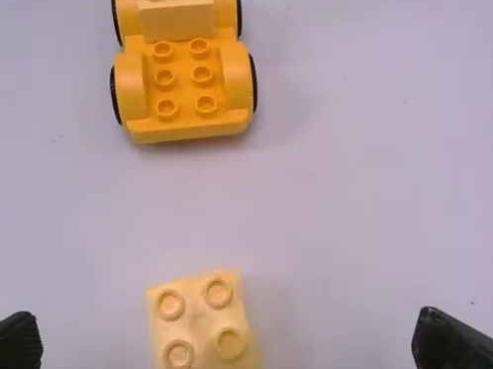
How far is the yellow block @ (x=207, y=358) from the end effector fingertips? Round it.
3cm
